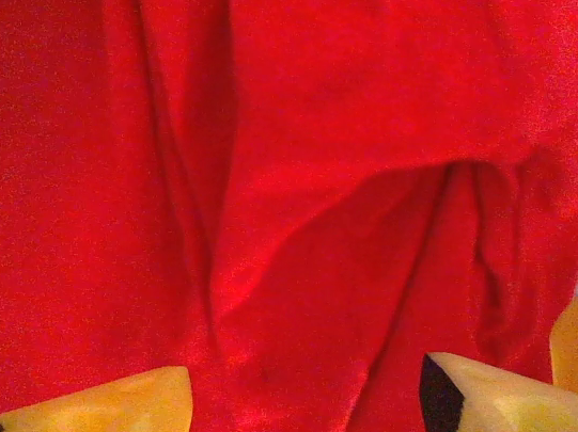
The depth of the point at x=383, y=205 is 12.8 cm.
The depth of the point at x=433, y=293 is 13.3 cm.
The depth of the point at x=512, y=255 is 13.9 cm.
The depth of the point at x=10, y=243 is 11.8 cm.
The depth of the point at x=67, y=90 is 11.2 cm.
